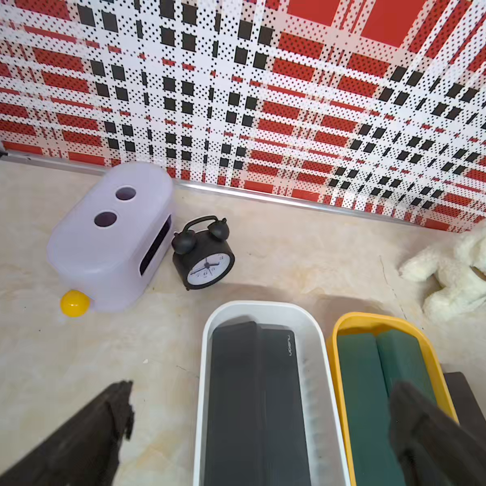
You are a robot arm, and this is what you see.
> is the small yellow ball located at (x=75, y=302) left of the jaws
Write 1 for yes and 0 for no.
1
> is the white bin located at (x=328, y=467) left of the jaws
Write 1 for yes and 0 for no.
0
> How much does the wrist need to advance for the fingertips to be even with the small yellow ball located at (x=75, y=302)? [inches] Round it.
8 in
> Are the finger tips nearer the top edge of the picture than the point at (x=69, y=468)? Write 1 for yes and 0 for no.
1
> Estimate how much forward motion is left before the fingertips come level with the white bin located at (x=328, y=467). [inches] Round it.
4 in
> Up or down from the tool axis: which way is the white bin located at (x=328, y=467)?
down
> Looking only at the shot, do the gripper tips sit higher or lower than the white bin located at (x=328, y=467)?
higher
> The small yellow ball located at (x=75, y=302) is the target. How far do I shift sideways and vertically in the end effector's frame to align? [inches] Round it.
left by 8 in; down by 5 in
